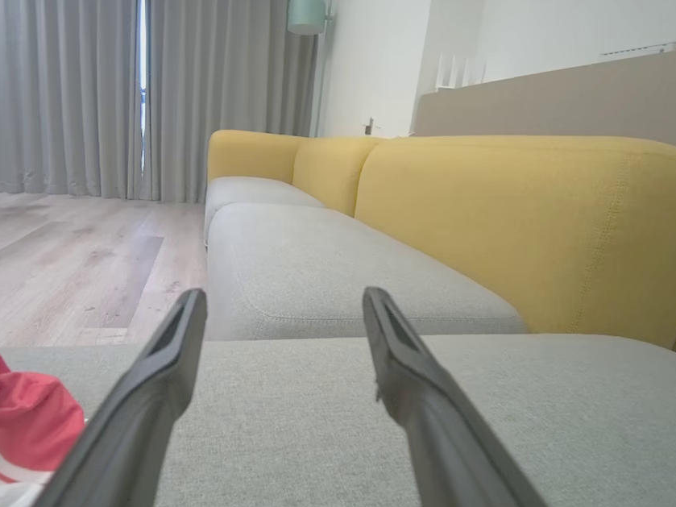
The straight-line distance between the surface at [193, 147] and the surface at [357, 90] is 1.59 m.
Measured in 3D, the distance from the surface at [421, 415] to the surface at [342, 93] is 3.06 m.
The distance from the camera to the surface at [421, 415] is 0.08 m.
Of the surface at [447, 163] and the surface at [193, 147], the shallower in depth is the surface at [447, 163].
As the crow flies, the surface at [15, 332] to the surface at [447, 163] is 1.35 m.
